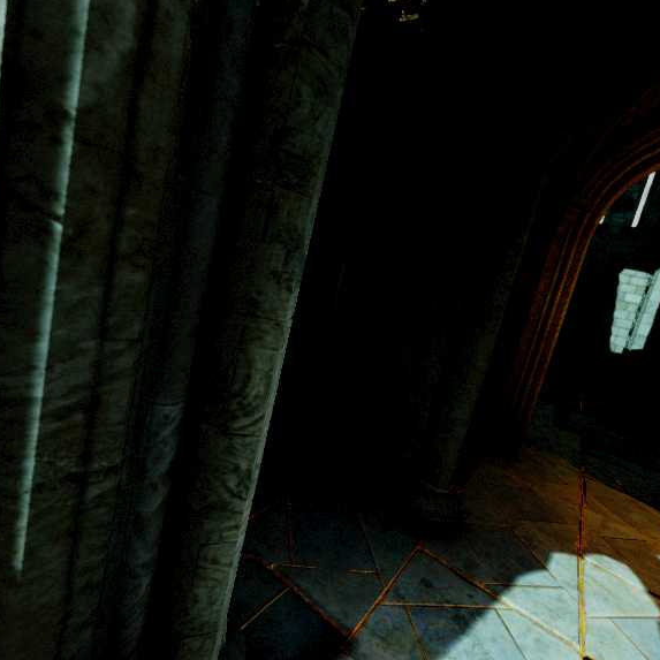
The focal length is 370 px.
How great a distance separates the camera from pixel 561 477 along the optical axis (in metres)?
4.71

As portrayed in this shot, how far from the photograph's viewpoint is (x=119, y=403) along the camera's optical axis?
609 millimetres

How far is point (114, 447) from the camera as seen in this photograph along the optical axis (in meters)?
0.62

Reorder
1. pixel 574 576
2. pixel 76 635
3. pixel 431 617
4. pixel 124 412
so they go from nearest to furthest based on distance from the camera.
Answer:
pixel 124 412 → pixel 76 635 → pixel 431 617 → pixel 574 576

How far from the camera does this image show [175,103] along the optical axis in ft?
1.80

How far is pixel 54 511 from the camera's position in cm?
58

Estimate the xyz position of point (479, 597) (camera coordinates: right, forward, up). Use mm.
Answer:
(1010, 2471, -1798)

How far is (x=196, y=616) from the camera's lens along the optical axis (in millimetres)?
1123

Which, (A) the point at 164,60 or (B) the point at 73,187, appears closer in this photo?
(B) the point at 73,187

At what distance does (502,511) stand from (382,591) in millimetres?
1831

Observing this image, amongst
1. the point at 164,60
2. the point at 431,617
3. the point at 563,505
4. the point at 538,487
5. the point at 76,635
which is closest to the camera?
the point at 164,60

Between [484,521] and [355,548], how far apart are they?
139 cm

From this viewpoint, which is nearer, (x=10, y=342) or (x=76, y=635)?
(x=10, y=342)

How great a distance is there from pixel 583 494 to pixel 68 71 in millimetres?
5684

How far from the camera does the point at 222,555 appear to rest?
1.11 m

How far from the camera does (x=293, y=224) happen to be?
0.95 metres

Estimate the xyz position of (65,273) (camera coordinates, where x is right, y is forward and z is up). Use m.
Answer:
(-0.35, 0.50, 0.08)

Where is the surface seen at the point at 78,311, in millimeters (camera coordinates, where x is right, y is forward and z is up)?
(-350, 523, 26)

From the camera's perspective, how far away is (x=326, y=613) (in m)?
2.13

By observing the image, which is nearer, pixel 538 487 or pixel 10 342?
pixel 10 342

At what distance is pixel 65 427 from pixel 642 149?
19.9ft

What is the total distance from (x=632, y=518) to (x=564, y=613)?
2396 mm

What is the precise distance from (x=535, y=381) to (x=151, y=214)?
18.4 ft
